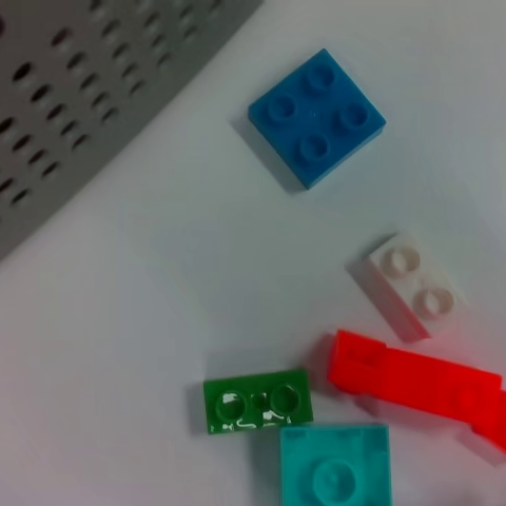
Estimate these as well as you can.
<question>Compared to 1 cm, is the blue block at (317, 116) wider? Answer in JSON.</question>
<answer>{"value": true}</answer>
